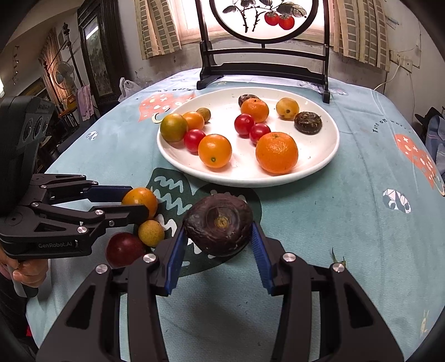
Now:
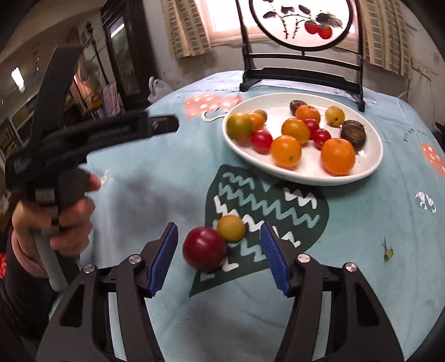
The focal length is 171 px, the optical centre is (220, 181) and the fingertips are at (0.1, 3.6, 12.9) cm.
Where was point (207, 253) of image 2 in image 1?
[122, 258]
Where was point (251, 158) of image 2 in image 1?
[171, 161]
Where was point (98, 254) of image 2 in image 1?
[54, 266]
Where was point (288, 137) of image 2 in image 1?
[216, 136]
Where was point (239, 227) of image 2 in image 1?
[155, 233]
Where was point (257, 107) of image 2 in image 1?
[203, 105]
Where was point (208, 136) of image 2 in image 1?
[152, 138]
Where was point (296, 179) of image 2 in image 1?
[222, 182]
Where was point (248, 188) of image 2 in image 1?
[177, 191]
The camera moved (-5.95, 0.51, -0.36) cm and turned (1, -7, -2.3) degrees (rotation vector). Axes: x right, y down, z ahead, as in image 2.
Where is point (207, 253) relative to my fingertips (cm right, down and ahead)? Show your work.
Same point in image 1: (122, 258)
Lens distortion: too large to triangulate
Depth ≈ 12.8 cm
Right of the camera ≈ -1.1 cm
Down from the camera ≈ 5.7 cm
Offset = (right, down, depth) − fingertips = (-1.1, 5.7, 12.8) − (0.1, 3.6, 12.9) = (-1.2, 2.1, -0.1) cm
If I closed now, would that point be between the fingertips? no
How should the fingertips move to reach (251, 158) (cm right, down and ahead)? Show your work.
Same point in image 1: (171, 161)
Lens distortion: small
Corrected for the turn = (171, 161) rotated by (-1, 7, 2.3) degrees = (194, 163)
Disparity in x = 194 − 251 = -57 px
Pixels from centre = 194 − 220 = -26 px
Depth = (focal length × move right − pixels from centre × move ahead) ÷ disparity = (171 × (-5.95) − (-26) × (-0.36)) ÷ (-57) = (-1017.45 − 9.36) ÷ (-57) = -1026.81 ÷ (-57) = 18.0 cm
Right of the camera = (x − centre x) × depth ÷ focal length = (251 − 220) × 18.0 ÷ 171 = 3.3 cm
Down from the camera = (y − centre y) × depth ÷ focal length = (158 − 181) × 18.0 ÷ 171 = -2.4 cm
Offset = (right, down, depth) − fingertips = (3.3, -2.4, 18.0) − (0.1, 3.6, 12.9) = (3.2, -6.0, 5.1) cm
If I closed now, would that point be between the fingertips? no
